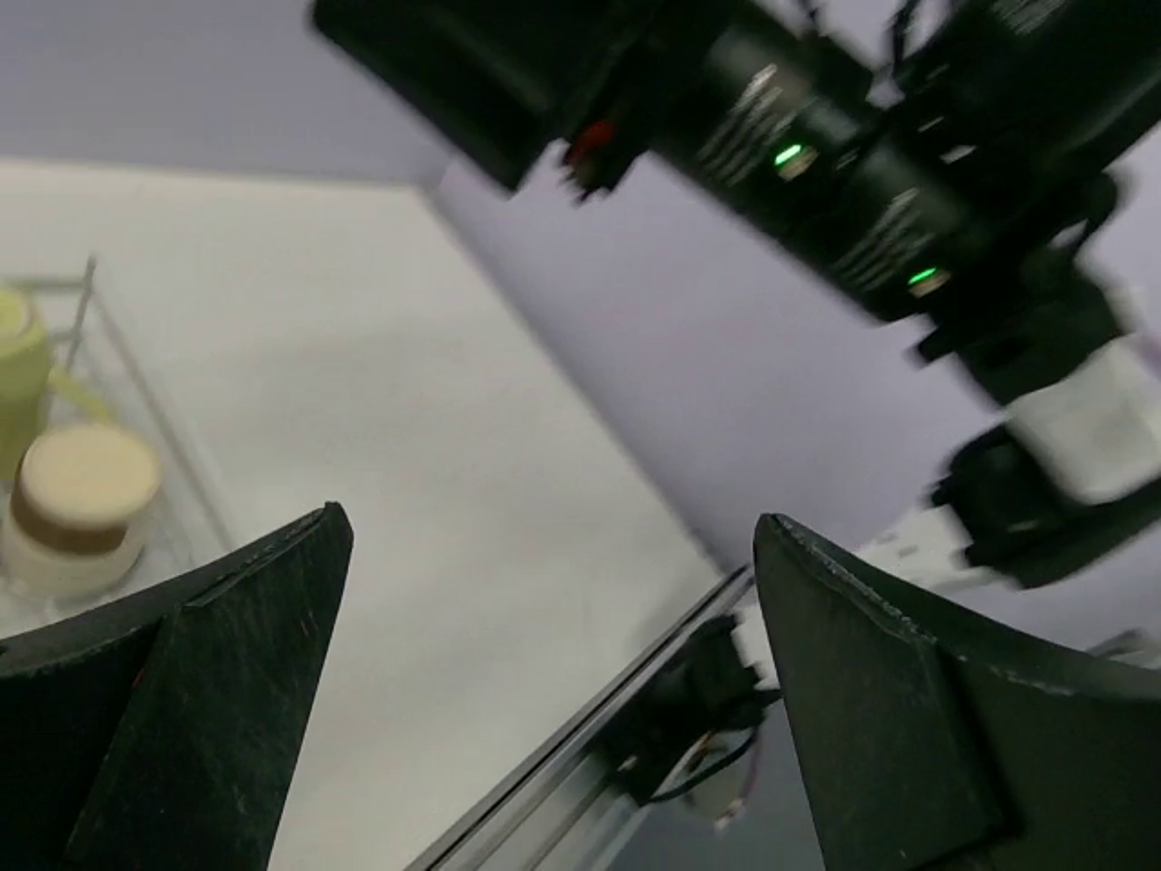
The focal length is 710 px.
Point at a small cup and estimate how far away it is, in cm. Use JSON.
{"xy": [78, 518], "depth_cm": 36.9}
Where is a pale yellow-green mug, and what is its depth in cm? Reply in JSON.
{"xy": [33, 380], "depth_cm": 39.4}
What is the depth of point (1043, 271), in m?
0.235
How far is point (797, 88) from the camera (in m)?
0.200
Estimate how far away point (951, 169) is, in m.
0.213
